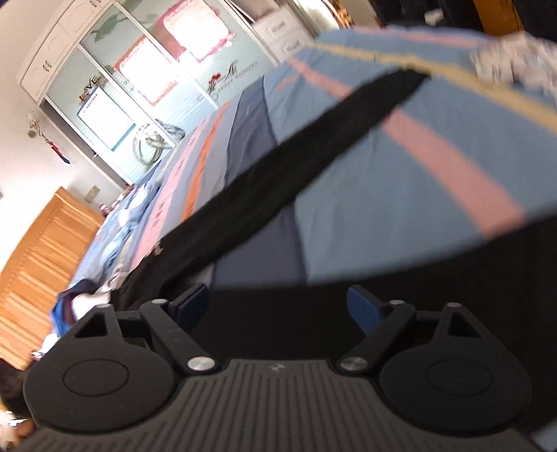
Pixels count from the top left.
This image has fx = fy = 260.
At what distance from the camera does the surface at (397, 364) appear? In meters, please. 0.054 m
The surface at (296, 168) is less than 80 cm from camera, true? yep
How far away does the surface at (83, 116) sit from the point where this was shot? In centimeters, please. 195.4 cm
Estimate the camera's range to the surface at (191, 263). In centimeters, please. 37.9 cm
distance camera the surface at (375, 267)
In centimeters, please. 20.6 cm
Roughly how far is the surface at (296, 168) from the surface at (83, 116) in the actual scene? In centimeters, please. 281.7 cm
